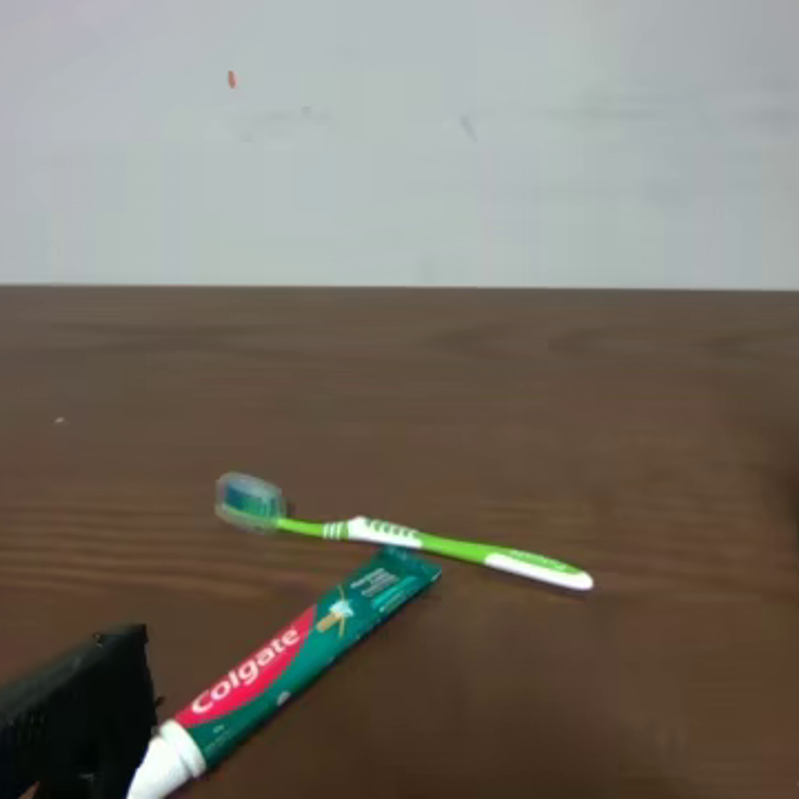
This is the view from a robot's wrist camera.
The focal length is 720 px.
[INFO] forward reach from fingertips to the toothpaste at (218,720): 11 centimeters
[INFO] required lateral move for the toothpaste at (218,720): left
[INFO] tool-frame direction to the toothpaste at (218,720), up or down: down
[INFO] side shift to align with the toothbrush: left 12 centimeters
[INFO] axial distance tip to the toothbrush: 23 centimeters
